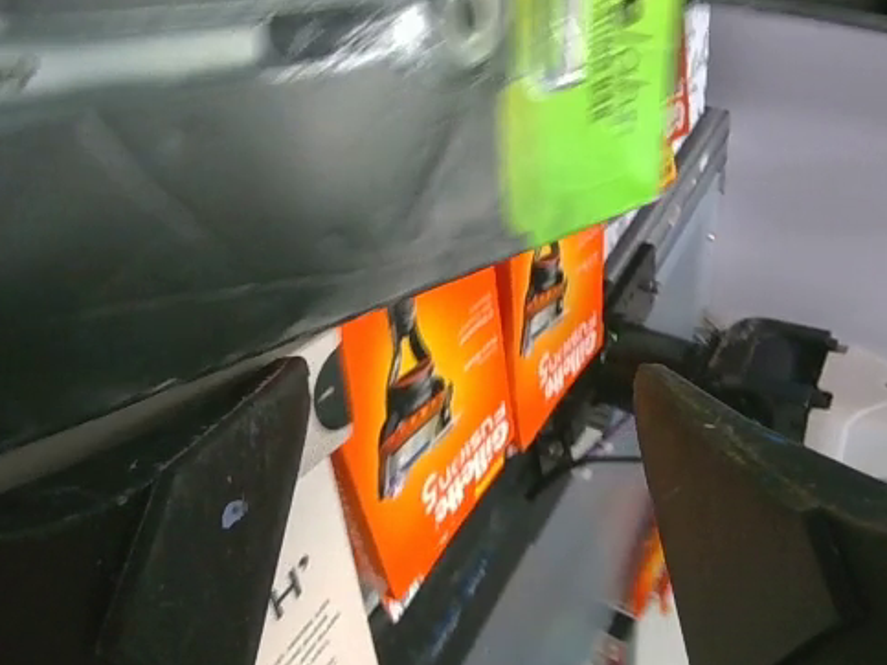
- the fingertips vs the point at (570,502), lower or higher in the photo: Higher
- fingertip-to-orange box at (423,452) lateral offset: Left: 1.9 cm
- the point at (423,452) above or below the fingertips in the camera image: Below
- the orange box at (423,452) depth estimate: 28.1 cm
